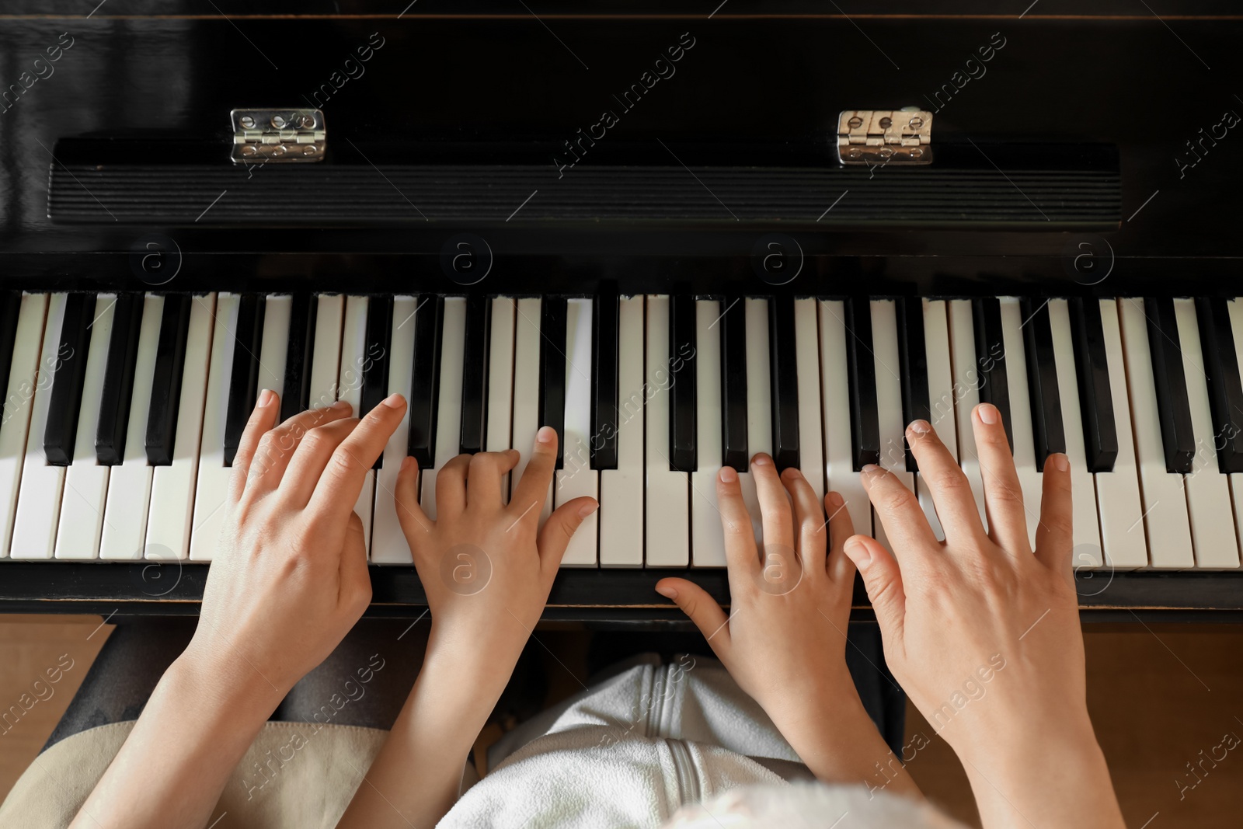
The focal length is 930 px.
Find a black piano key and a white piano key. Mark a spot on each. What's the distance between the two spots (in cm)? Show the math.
Black piano key: at (606, 381), depth ≈ 50.3 cm
White piano key: at (1125, 466), depth ≈ 49.7 cm
Gap across the image ≈ 28.2 cm
Depth gap = 50.3 - 49.7 = 0.6 cm
Straight-line distance = √(gap across the image² + depth gap²) = √(28.2² + 0.6²) = 28.2 cm
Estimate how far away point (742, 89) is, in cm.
45.8
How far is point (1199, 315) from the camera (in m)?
0.515
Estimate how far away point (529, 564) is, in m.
0.486
